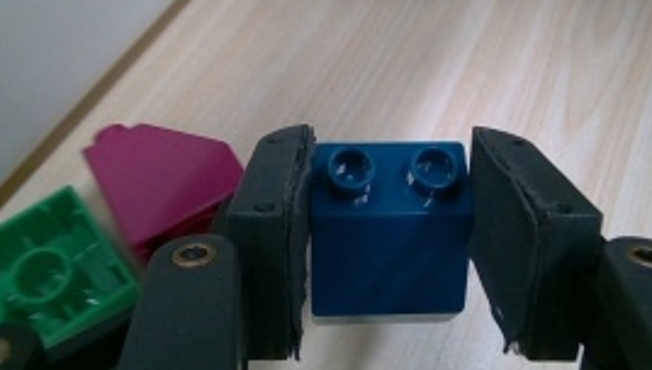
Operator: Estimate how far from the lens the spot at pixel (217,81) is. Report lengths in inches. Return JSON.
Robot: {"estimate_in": 7.0}
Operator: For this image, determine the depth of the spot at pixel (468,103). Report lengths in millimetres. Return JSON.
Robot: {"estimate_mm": 184}
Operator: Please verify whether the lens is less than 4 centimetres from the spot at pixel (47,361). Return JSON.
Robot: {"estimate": false}
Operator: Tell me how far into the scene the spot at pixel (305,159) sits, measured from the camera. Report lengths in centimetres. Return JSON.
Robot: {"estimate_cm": 9.0}
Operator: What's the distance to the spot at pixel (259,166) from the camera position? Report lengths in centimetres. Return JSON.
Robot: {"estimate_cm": 8.7}
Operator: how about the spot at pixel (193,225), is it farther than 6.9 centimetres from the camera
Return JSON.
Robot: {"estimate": true}
